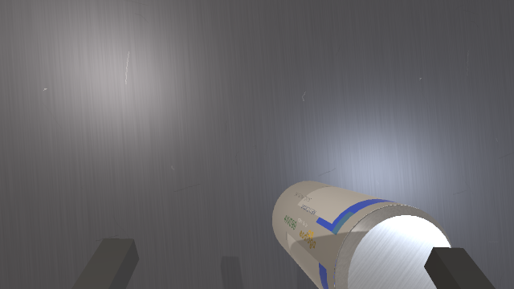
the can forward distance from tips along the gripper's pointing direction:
22 millimetres
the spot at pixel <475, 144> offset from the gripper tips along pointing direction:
187 millimetres
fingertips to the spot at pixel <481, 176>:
294 millimetres
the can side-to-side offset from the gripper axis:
Right by 36 millimetres
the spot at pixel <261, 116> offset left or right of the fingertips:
Left by 7 millimetres
